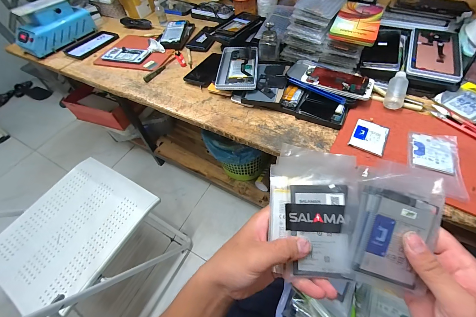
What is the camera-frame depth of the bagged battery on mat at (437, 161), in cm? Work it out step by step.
Opposite edges: (410, 133), (467, 200)
True span parallel to the image plane ≈ 16.2 cm
Span in pixels = √((467 - 410)² + (200 - 133)²) = 88 px
Focal length ≈ 230 px
Distance from the camera = focal length × true span / span in pixels = 230 × 16.2 / 88 = 42.3 cm
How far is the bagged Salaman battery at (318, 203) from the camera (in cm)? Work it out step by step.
Opposite edges: (314, 150), (310, 277)
True span parallel to the image plane ≈ 14.7 cm
Span in pixels = √((314 - 310)² + (277 - 150)²) = 127 px
Distance from the camera = focal length × true span / span in pixels = 230 × 14.7 / 127 = 26.6 cm
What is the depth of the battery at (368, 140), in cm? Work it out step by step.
Opposite edges: (352, 131), (385, 144)
True span parallel to the image plane ≈ 7.2 cm
Span in pixels = √((385 - 352)² + (144 - 131)²) = 35 px
Distance from the camera = focal length × true span / span in pixels = 230 × 7.2 / 35 = 47.3 cm
